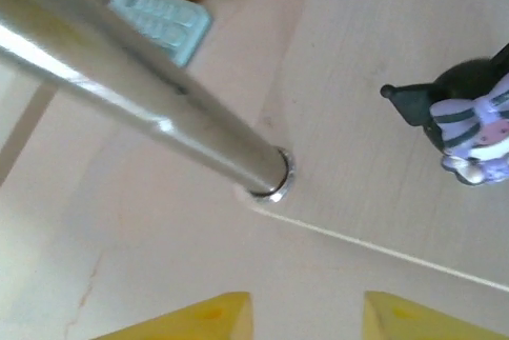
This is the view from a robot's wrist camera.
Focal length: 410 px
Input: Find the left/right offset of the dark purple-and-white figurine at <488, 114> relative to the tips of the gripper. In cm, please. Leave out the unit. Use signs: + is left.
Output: -5.4
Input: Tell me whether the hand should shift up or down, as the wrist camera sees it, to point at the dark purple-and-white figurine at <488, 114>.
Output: up
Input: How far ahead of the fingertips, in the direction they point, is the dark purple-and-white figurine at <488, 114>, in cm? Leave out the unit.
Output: 4.8
